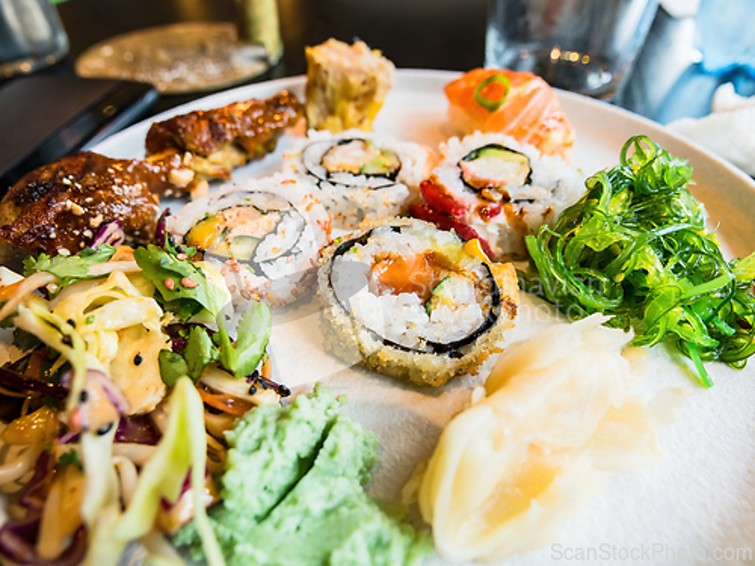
Query: Of the breaded sushi roll at (414,301) and the salmon nigiri, which one is farther from the camera?
Result: The salmon nigiri.
Query: how far between the green herb garnish at (70,264) and the breaded sushi roll at (414,301)
Result: 8.6 centimeters.
Query: is the glazed chicken piece at (224,135) more distant from the lens than the green herb garnish at (70,264)
Return a boolean.
Result: True
